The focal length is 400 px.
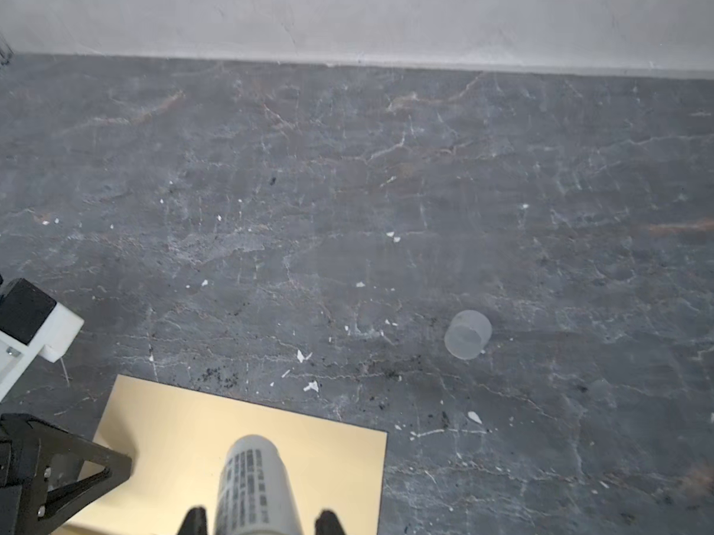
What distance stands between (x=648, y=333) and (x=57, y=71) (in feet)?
2.405

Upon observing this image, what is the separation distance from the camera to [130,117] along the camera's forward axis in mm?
460

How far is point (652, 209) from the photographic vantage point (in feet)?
1.232

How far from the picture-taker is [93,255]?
35.5 cm

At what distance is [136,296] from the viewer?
1.086ft

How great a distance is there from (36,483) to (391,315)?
262 mm

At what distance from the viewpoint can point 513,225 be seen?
369mm

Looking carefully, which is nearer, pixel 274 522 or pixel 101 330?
pixel 274 522

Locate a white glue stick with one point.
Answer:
[253,474]

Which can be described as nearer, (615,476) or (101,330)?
(615,476)

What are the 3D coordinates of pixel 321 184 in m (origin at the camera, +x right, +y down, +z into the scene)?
(-0.039, -0.074, 0.395)

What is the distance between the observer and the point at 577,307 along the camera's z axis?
331mm

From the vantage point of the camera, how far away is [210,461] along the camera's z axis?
26.2 centimetres

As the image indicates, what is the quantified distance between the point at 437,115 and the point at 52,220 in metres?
0.419

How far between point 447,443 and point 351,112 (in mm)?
319

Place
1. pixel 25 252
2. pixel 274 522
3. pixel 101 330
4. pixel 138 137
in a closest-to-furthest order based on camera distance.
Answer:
pixel 274 522, pixel 101 330, pixel 25 252, pixel 138 137

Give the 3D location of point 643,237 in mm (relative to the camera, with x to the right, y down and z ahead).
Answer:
(207, -18, 362)

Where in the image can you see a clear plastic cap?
[468, 334]

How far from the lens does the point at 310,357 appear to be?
30.6 cm
